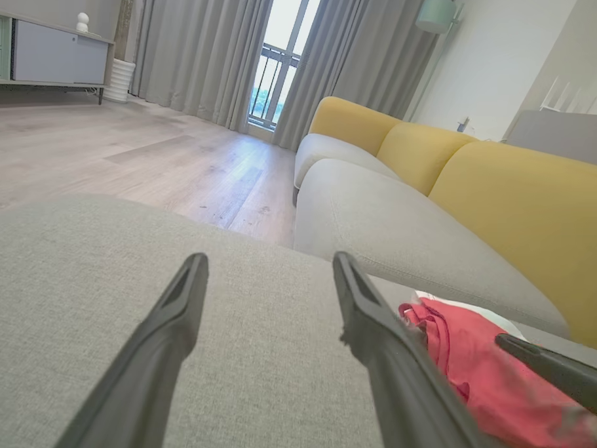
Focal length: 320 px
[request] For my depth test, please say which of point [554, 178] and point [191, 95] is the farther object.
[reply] point [191, 95]
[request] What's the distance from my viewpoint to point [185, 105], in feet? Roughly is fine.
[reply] 12
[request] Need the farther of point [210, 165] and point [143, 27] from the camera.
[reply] point [143, 27]
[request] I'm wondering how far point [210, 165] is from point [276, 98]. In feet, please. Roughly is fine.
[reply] 7
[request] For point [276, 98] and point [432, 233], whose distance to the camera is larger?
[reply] point [276, 98]
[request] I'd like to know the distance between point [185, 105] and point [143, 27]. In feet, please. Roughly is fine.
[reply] 3
